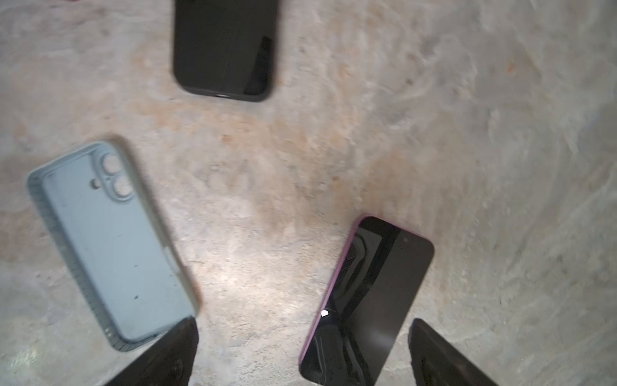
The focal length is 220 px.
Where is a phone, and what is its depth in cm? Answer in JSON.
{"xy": [386, 256], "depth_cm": 18.0}
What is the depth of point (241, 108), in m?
0.170
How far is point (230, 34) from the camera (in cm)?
15.6
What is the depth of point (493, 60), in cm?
17.7
